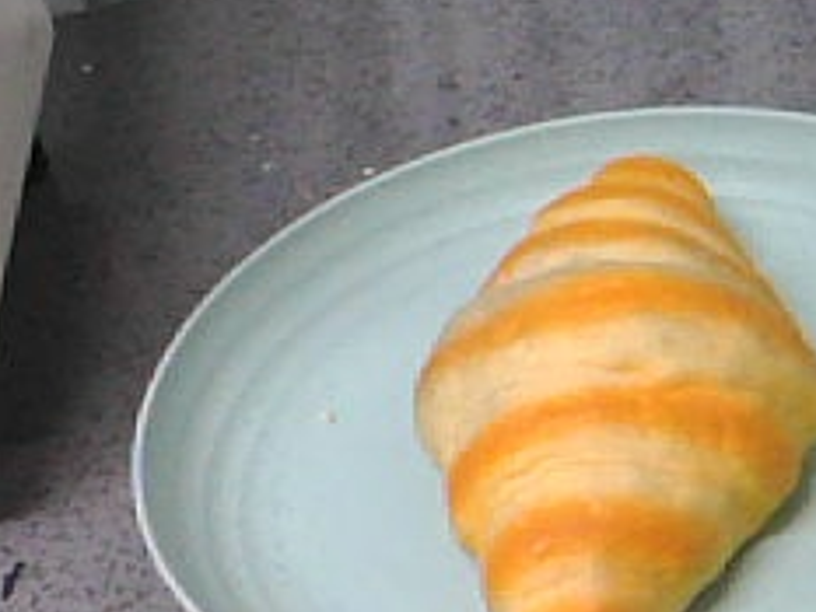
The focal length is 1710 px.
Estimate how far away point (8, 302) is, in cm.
49.7
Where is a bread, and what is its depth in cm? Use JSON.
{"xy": [621, 407], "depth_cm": 32.8}
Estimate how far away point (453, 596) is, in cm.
35.3
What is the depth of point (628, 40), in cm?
51.6
